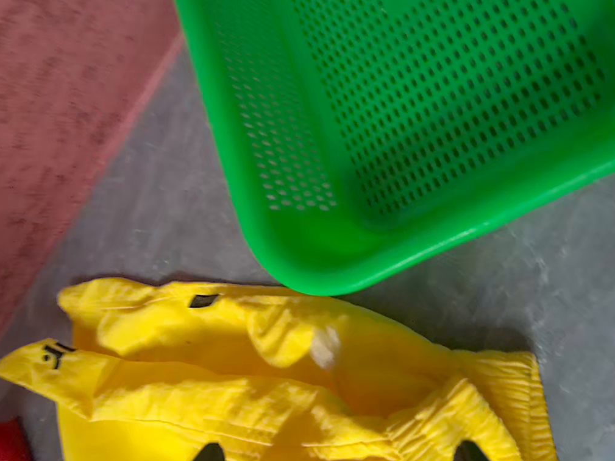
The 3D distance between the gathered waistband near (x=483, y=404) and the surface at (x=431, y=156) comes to 6.3 inches.
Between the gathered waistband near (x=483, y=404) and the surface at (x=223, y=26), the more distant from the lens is the surface at (x=223, y=26).
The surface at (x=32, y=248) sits 23.0 inches from the camera.
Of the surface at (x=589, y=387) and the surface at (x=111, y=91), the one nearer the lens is the surface at (x=589, y=387).
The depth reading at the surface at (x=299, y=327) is 12.0 inches.
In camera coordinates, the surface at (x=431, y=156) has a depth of 11.4 inches.
